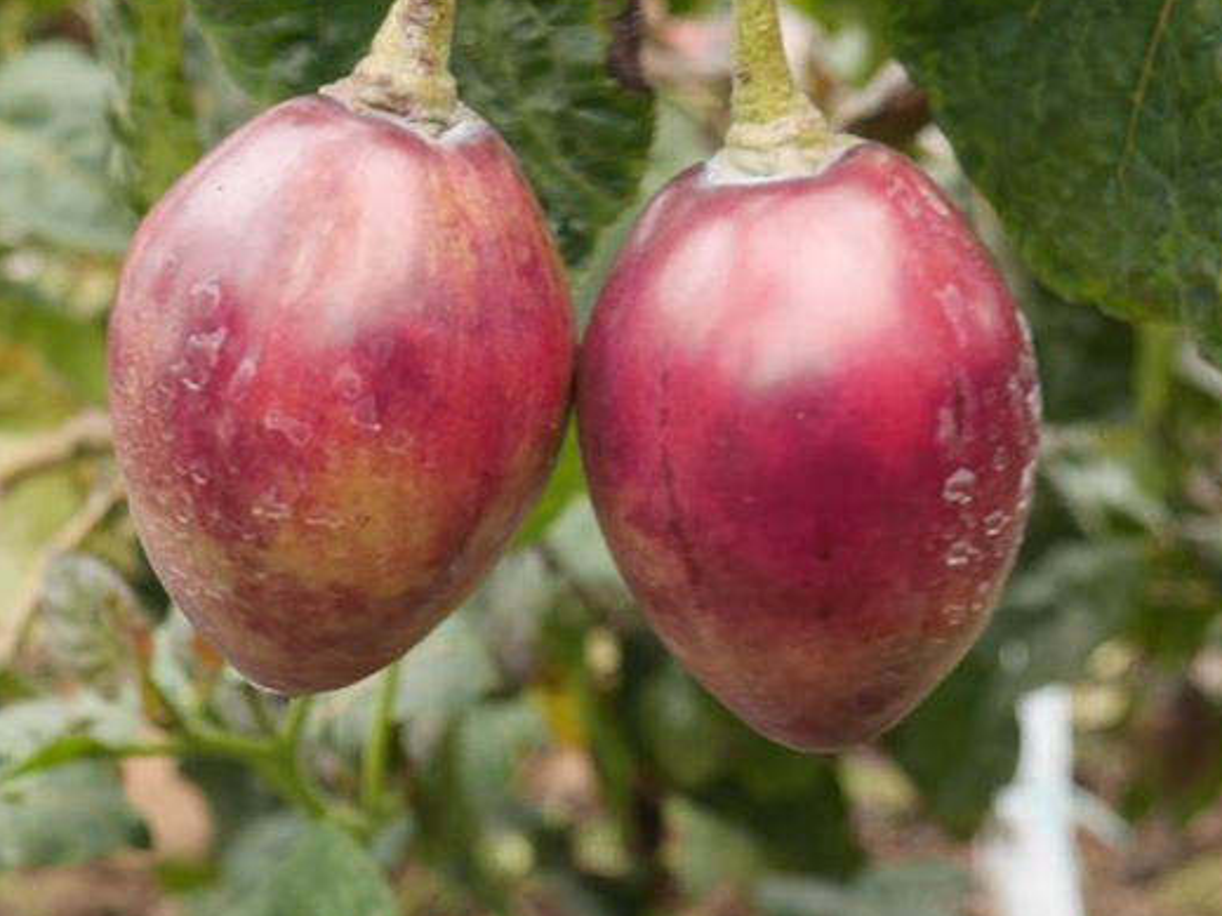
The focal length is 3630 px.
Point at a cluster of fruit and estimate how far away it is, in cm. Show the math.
Position in the image: (691, 401)
Opposite edges: (111, 352), (1030, 465)
Size in the image = sqrt((1030 - 111)^2 + (465 - 352)^2) = 926 px
True size: about 10.2 cm
Distance = focal length * true size / size in the image = 3630 * 10.2 / 926 = 40.0 cm
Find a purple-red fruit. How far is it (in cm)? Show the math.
Position in the image: (808, 436)
Opposite edges: (794, 177), (832, 747)
Size in the image = sqrt((832 - 794)^2 + (747 - 177)^2) = 571 px
True size: about 6.3 cm
Distance = focal length * true size / size in the image = 3630 * 6.3 / 571 = 40.1 cm
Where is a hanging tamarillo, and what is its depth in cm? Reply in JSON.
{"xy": [354, 323], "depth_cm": 39.4}
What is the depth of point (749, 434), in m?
0.394
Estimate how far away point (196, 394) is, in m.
0.399
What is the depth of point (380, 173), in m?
0.400
